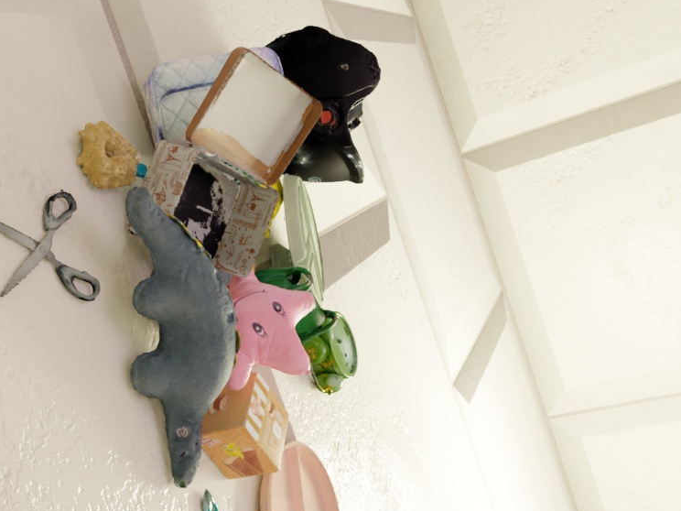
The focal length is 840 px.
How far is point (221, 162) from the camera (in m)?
1.031
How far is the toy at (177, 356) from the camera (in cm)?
98.5
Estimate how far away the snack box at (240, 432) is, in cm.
108.8
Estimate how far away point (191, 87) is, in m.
1.111
